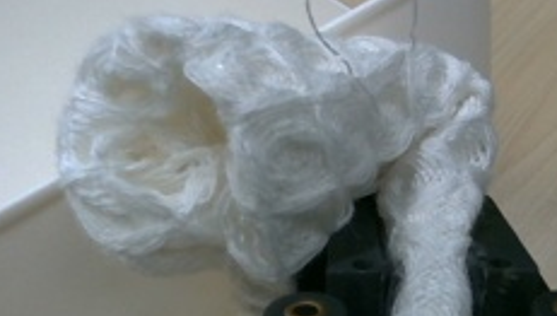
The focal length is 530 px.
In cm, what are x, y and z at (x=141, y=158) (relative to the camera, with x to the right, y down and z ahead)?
(-2.2, 0.0, 9.1)

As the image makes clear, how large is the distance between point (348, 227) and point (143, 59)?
42mm

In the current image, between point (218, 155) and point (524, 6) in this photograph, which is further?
point (524, 6)

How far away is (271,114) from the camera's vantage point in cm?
7.7

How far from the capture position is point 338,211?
87 mm

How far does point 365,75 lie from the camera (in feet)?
0.266

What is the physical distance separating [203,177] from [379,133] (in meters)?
0.030

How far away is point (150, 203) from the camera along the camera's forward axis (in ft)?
0.287

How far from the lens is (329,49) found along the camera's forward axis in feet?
0.277

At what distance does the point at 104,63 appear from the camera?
89 millimetres

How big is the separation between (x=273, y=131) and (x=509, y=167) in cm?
19.5

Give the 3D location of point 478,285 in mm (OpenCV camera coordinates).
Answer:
(30, 19, 74)

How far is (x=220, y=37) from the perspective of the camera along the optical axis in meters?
0.085

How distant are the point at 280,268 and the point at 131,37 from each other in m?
0.044

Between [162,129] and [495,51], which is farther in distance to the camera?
[495,51]

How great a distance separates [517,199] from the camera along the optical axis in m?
0.225

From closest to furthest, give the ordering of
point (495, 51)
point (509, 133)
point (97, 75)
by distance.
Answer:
1. point (97, 75)
2. point (509, 133)
3. point (495, 51)

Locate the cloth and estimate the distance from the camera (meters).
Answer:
(242, 155), 0.079 meters
